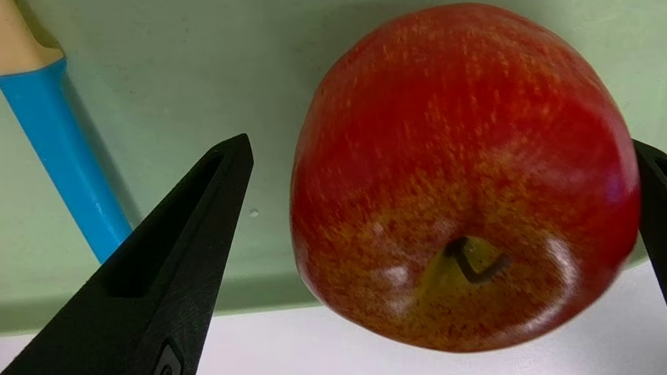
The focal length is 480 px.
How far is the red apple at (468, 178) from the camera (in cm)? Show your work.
Actual span ≈ 6.3 cm
Opposite edges: (292, 178), (638, 178)
Span in the image = 638 − 292 = 346 px
Depth = focal length × actual span ÷ span in the image = 480 × 6.3 ÷ 346 = 8.7 cm
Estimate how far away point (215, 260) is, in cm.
9.6
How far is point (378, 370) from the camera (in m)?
0.23
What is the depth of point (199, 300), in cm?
8.8
